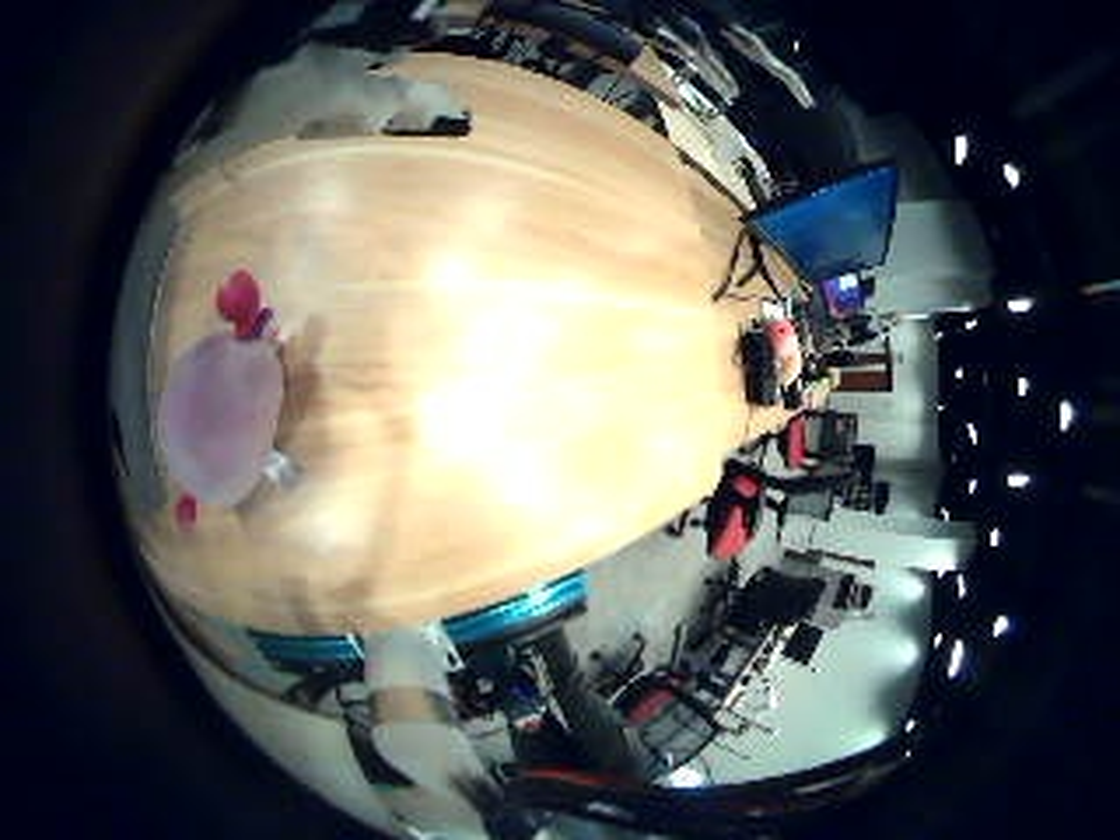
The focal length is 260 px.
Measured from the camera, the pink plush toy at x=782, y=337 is 0.619 metres away.
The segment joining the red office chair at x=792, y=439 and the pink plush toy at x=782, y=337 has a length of 1.605 metres.
